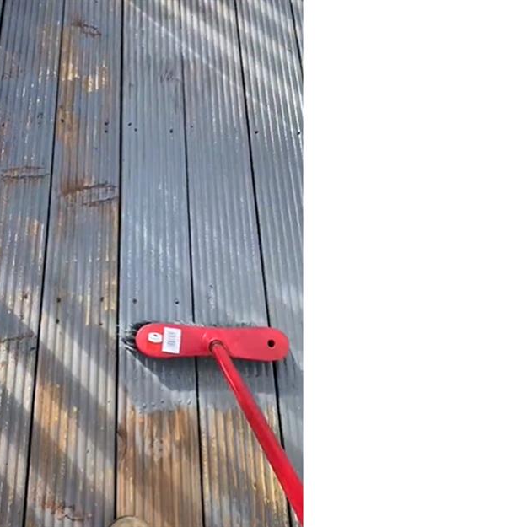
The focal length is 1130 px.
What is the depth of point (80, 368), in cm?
195.0
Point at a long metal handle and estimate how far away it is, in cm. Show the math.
Location: (260, 429)
Edges: (213, 340), (303, 524)
Apparent size = sqrt((303 - 213)**2 + (524 - 340)**2) = 205 px
True size ~ 30.3 cm
Depth = focal length * true size / apparent size = 1130 * 30.3 / 205 = 167.0 cm
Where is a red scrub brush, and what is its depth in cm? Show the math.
Location: (223, 356)
Edges: (178, 324), (303, 524)
Apparent size = sqrt((303 - 178)**2 + (524 - 324)**2) = 236 px
True size ~ 40.9 cm
Depth = focal length * true size / apparent size = 1130 * 40.9 / 236 = 195.8 cm
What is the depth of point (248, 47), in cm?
239.3
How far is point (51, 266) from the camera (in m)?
2.06
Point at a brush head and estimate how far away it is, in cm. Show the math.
Location: (201, 341)
Edges: (124, 337), (287, 344)
Apparent size = sqrt((287 - 124)**2 + (344 - 337)**2) = 163 px
True size ~ 28.4 cm
Depth = focal length * true size / apparent size = 1130 * 28.4 / 163 = 196.9 cm
